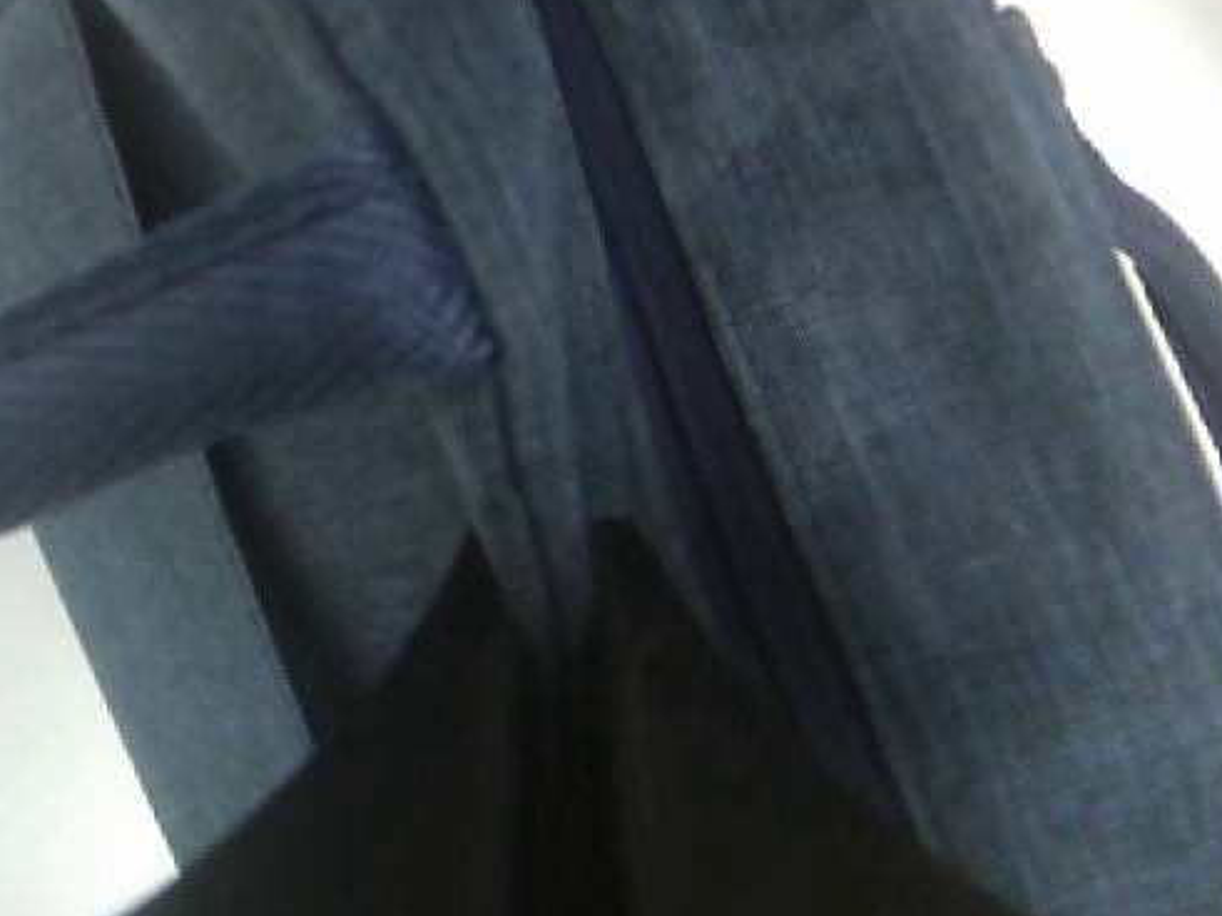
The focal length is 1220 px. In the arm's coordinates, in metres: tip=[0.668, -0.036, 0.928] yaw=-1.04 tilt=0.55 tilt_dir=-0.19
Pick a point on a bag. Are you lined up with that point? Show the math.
Bag: at (790, 215)
Going straight down, the gripper lands at: (278, 454)
Gap right in the picture ≈ 0.013 m
Gap up in the picture ≈ 0.039 m
Picture right, in the arm's axes = (cos(yaw), sin(yaw)) = (cos(-1.04), sin(-1.04)) = (0.506, -0.862)
Picture up, in the arm's axes = (-sin(yaw), cos(yaw)) = (0.862, 0.506)
Move = gap right × picture right + gap up × picture up = 0.013 × (0.506, -0.862) + 0.039 × (0.862, 0.506) = (0.040, 0.009) m
Target = tip + move = (0.668, -0.036) + (0.040, 0.009) = (0.708, -0.027) m
Length of the move = √(0.040² + 0.009²) = 0.041 m
Lined up (within 0.02 m)? 0.041 ≥ 0.02, so no
